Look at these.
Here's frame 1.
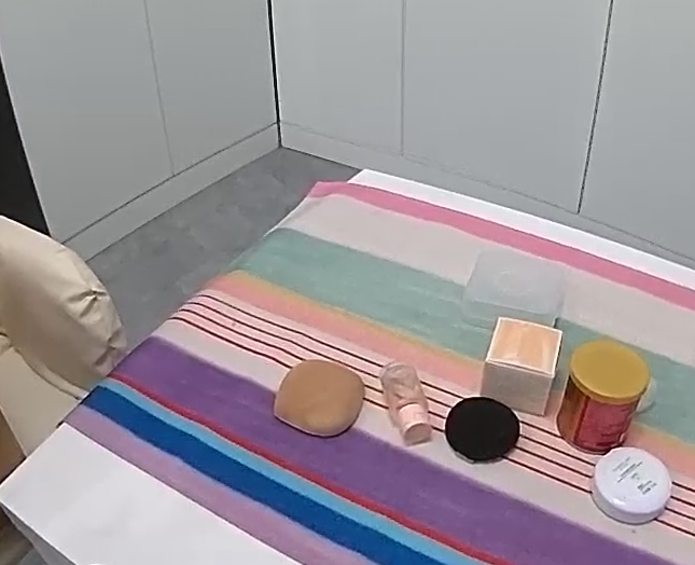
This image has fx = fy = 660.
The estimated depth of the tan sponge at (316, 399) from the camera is 476 millimeters.
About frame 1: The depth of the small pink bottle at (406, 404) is 477 millimeters.
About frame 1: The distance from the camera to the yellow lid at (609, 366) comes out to 425 millimeters.
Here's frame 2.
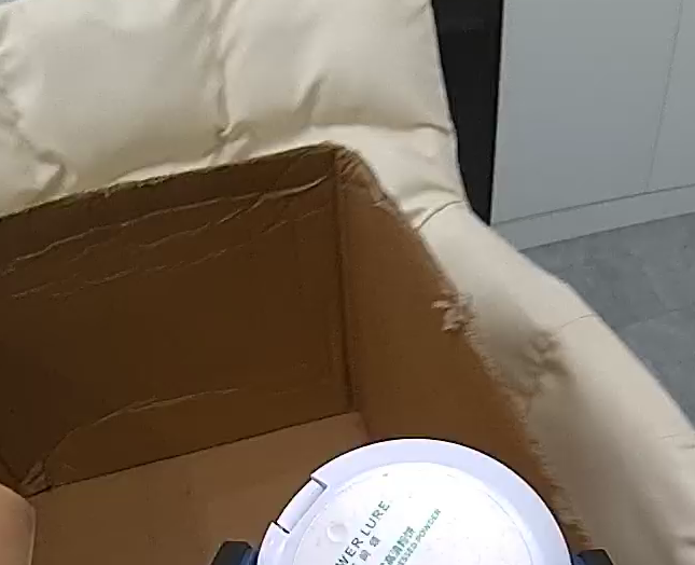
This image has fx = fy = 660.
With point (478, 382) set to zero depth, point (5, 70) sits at 226 millimeters.
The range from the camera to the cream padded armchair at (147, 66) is 484 millimeters.
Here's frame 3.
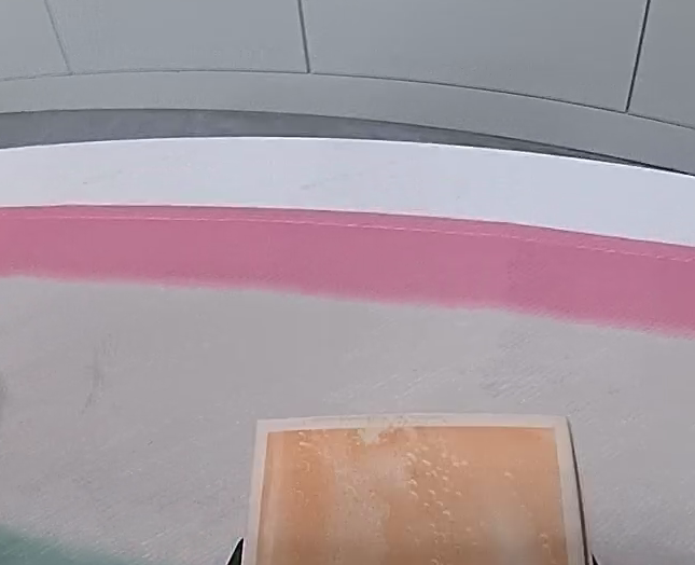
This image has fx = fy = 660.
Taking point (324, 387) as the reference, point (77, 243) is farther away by 47 millimeters.
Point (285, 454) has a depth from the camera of 97 millimeters.
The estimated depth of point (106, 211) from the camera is 213 millimeters.
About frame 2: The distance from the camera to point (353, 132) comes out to 512 millimeters.
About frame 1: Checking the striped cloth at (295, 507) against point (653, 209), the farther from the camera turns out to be point (653, 209).
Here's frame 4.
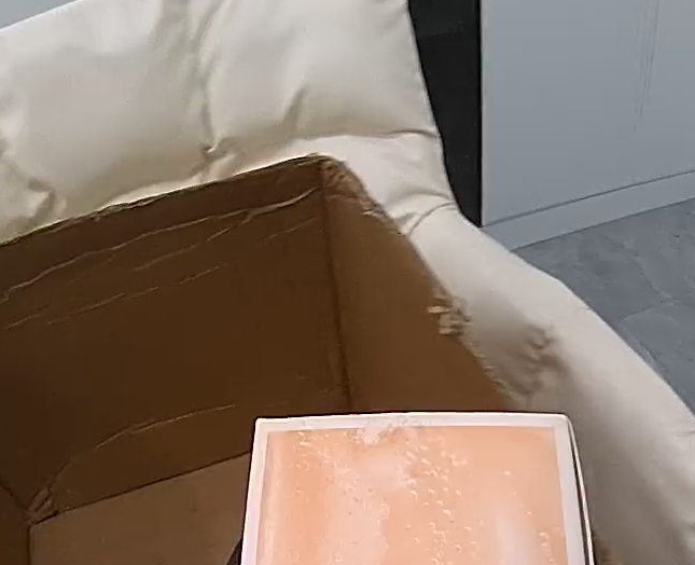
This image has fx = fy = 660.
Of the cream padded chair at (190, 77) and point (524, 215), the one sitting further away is point (524, 215).
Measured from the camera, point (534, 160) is 1192 millimeters away.
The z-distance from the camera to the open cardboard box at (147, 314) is 377 millimeters.
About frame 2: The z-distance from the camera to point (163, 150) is 514 millimeters.
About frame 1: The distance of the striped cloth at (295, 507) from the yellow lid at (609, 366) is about 233 millimeters.
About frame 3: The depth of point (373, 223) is 193 millimeters.
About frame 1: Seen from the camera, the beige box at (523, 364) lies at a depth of 453 millimeters.
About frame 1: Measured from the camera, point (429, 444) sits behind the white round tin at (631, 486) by 60 millimeters.
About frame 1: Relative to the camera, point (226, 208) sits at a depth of 1644 millimeters.
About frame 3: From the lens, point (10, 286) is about 195 millimeters away.
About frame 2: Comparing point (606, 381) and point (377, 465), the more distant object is point (606, 381).
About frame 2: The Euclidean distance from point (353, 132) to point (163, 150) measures 152 millimeters.
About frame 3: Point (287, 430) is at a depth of 100 millimeters.
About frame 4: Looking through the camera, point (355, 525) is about 89 millimeters away.
